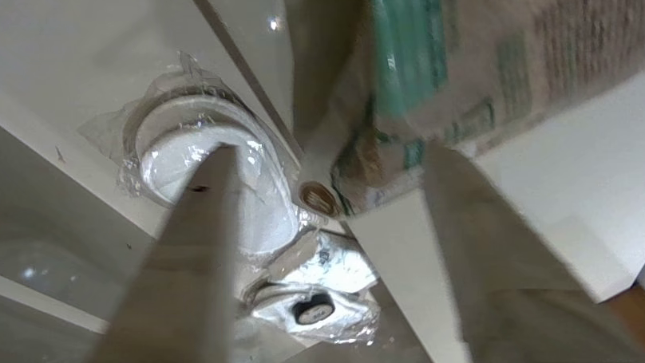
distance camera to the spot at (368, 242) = 36.8 centimetres
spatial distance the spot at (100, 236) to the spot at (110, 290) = 6.3 centimetres
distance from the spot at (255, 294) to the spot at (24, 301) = 43.1 centimetres
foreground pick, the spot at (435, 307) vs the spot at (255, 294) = the spot at (435, 307)
